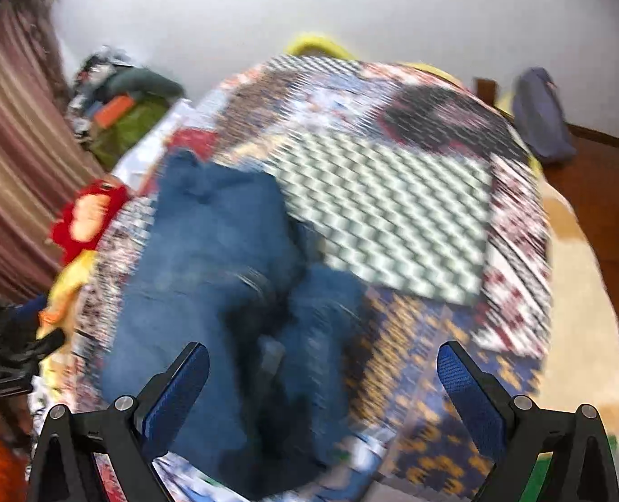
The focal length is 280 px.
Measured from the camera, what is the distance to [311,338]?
19.0cm

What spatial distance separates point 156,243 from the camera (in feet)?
0.861

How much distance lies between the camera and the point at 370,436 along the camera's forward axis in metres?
0.176

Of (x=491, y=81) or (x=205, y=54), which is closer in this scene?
(x=491, y=81)

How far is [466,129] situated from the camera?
1.082ft

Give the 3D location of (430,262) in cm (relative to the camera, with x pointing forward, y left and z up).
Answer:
(24.0, -11.2, -1.0)

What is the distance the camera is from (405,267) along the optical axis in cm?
24.7

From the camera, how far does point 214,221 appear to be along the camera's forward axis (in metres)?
0.237

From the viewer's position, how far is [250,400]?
163 mm

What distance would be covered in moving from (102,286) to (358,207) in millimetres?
482

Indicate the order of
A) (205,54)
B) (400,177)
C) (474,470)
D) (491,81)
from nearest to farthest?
1. (474,470)
2. (400,177)
3. (491,81)
4. (205,54)

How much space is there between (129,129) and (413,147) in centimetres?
160.6

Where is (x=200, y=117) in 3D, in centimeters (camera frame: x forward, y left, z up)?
(59.7, 27.5, 33.5)

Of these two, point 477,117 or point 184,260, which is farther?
point 477,117

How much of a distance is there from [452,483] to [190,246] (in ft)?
0.950

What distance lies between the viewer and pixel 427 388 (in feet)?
0.601

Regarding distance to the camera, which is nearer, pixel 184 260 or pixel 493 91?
pixel 184 260

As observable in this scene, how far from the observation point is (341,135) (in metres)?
0.355

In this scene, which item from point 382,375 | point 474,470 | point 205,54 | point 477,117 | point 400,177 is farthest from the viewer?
point 205,54

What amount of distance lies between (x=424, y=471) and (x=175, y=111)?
1.182 metres

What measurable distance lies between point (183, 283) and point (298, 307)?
0.302 feet

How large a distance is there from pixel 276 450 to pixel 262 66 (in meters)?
0.785

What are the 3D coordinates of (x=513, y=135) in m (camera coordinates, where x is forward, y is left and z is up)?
(0.313, -0.310, 0.182)
